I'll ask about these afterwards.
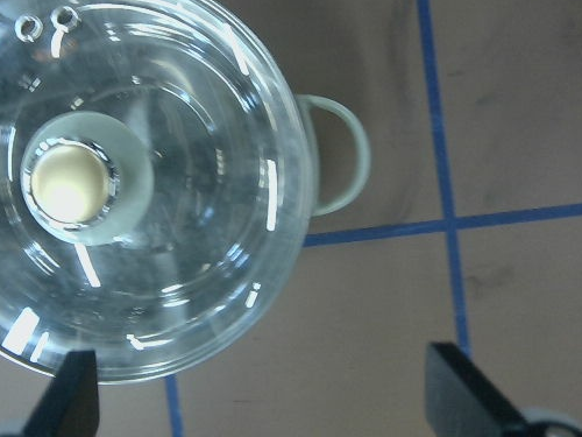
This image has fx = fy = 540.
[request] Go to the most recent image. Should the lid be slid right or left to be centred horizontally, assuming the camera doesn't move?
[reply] right
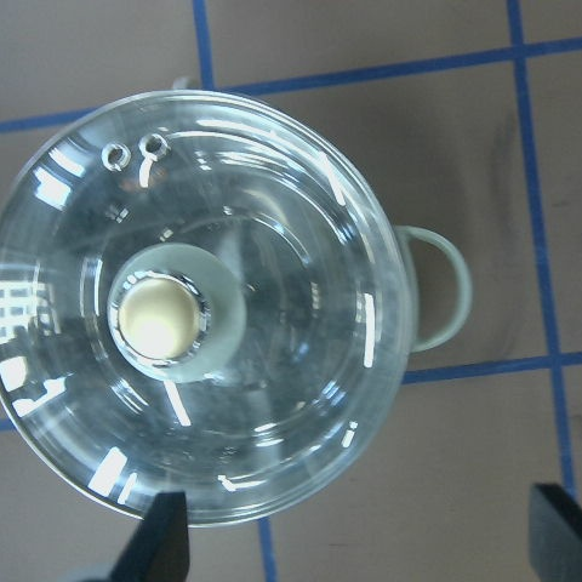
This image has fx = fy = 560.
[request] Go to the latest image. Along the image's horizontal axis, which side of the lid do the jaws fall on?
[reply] right
